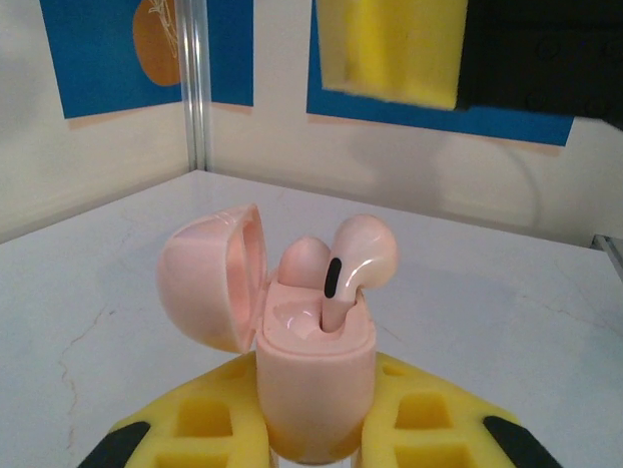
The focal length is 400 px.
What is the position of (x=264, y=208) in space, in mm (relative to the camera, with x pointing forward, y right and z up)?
(619, -73, 39)

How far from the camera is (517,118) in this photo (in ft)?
1.915

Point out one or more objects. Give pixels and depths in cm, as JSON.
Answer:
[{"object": "pink charging case", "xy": [314, 367], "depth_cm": 5.7}]

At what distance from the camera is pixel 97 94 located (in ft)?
1.942

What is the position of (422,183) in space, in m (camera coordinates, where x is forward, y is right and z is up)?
(0.673, 0.189, 0.086)

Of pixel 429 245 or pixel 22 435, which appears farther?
pixel 429 245

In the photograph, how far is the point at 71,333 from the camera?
0.341m

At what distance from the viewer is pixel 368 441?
0.189 feet

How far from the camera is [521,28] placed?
0.113m

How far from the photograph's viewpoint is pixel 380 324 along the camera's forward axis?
14.84 inches

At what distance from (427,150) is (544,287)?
0.291 metres

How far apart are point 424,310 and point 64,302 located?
1.166ft

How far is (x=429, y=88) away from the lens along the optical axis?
0.314 ft

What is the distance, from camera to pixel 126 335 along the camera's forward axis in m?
0.344

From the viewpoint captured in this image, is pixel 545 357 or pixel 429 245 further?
pixel 429 245

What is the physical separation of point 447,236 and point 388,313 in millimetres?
221

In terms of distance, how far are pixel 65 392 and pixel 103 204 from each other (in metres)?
0.421
